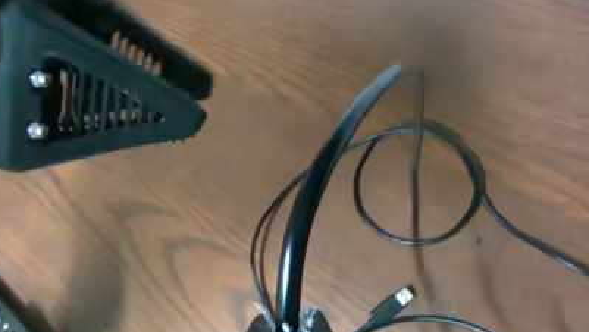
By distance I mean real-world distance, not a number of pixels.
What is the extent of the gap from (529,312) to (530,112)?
0.614ft

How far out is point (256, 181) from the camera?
1.750 ft

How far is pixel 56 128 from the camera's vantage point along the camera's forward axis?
0.630ft

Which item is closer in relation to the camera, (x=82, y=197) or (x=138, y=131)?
(x=138, y=131)

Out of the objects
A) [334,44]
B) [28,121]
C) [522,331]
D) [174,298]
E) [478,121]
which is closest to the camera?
[28,121]

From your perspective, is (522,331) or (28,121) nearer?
(28,121)

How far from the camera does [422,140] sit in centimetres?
48.4

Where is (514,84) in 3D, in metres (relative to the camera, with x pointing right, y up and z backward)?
(0.216, 0.080, -0.476)

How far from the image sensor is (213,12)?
0.69 metres

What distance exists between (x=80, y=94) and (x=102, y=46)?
2.2 centimetres

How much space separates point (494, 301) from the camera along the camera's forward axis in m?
0.40

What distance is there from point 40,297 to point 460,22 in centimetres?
59.1

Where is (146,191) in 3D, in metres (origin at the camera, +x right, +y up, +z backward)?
(-0.184, -0.032, -0.585)

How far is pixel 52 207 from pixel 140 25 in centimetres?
48.0

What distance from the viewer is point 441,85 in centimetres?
50.4

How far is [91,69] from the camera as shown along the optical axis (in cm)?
18.1

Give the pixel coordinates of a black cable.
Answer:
(319, 175)

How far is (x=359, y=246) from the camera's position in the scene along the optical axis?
1.503 feet
